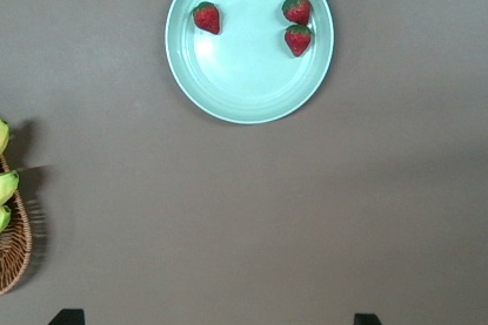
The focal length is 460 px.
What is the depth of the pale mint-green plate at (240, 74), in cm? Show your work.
Physical size ≈ 20.0 cm
Edge pixels: (166, 37), (333, 37)
Apparent size = 333 − 166 = 167 px
Distance from the camera = focal length × physical size / apparent size = 460 × 20.0 / 167 = 55.1 cm
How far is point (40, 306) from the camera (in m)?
0.647
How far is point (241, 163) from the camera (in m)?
0.594
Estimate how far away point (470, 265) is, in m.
0.613
